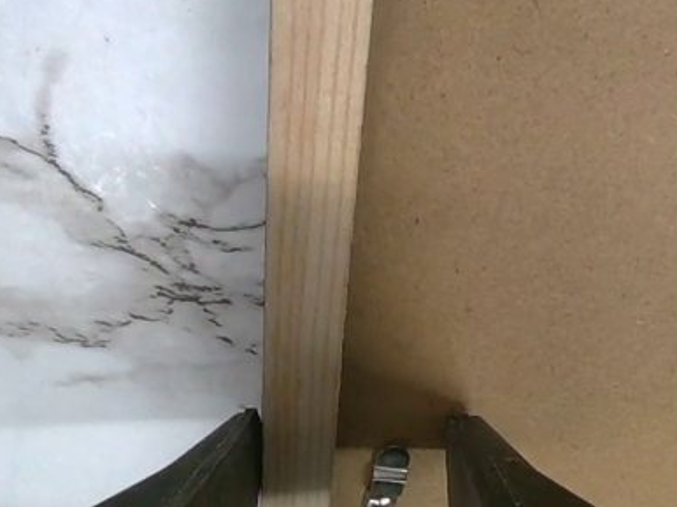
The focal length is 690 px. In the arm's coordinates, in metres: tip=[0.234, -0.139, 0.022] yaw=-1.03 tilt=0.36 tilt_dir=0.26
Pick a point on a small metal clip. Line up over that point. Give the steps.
Small metal clip: at (390, 465)
Spot straight below the gripper: (356, 409)
Gap right in the picture: about 0.007 m
Gap up in the picture: about -0.016 m
Picture right, in the arm's axes = (cos(yaw), sin(yaw)) = (cos(-1.03), sin(-1.03)) = (0.515, -0.857)
Picture up, in the arm's axes = (-sin(yaw), cos(yaw)) = (0.857, 0.515)
Move = gap right * picture right + gap up * picture up = 0.007 * (0.515, -0.857) + (-0.016) * (0.857, 0.515) = (-0.010, -0.014) m
Goal = tip + move = (0.234, -0.139) + (-0.010, -0.014) = (0.224, -0.153) m
Length of the move = sqrt((-0.010)^2 + (-0.014)^2) = 0.017 m
Lined up to begin with (within 0.02 m)? 0.017 < 0.02, so yes
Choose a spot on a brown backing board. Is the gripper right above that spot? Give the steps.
Brown backing board: at (651, 228)
Spot straight below the gripper: (356, 409)
Gap right in the picture: about 0.060 m
Gap up in the picture: about 0.042 m
Picture right, in the arm's axes = (cos(yaw), sin(yaw)) = (cos(-1.03), sin(-1.03)) = (0.515, -0.857)
Picture up, in the arm's axes = (-sin(yaw), cos(yaw)) = (0.857, 0.515)
Move = gap right * picture right + gap up * picture up = 0.060 * (0.515, -0.857) + 0.042 * (0.857, 0.515) = (0.067, -0.030) m
Goal = tip + move = (0.234, -0.139) + (0.067, -0.030) = (0.301, -0.169) m
Length of the move = sqrt(0.067^2 + (-0.030)^2) = 0.073 m
Lined up (within 0.02 m)? 0.073 >= 0.02, so no
